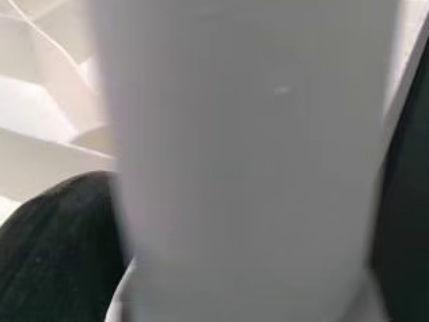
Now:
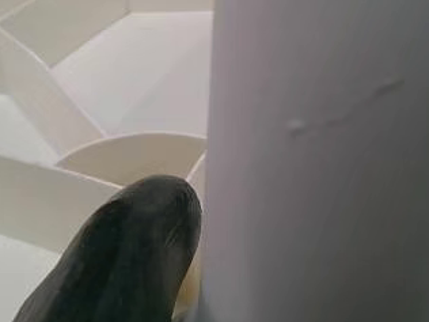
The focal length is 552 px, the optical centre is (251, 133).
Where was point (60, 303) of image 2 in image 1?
on the gripper
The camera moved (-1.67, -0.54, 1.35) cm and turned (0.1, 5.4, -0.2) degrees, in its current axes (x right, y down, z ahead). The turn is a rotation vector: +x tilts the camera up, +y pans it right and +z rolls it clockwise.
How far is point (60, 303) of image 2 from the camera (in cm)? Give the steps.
Match in image 1: it moves with the camera, so can't triangulate
Depth: about 6.0 cm
